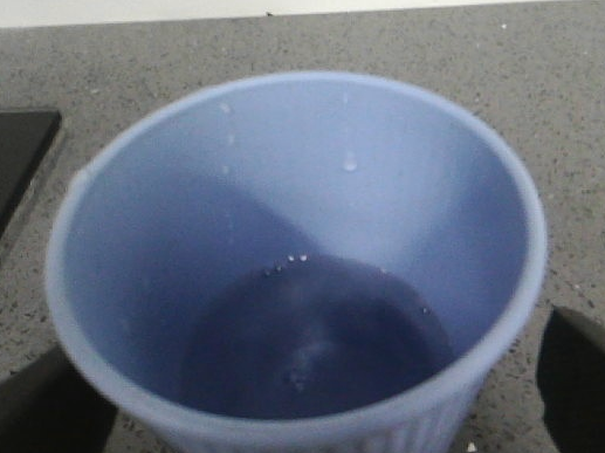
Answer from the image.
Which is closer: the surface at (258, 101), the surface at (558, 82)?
The surface at (258, 101).
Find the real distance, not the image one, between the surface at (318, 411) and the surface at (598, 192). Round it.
~0.18 m.
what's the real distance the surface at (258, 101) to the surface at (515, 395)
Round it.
~0.13 m.
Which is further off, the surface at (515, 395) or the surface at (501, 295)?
The surface at (515, 395).
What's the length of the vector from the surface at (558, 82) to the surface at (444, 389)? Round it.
~0.27 m.
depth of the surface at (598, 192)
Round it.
~0.24 m.
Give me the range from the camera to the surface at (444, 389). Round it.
~0.08 m.
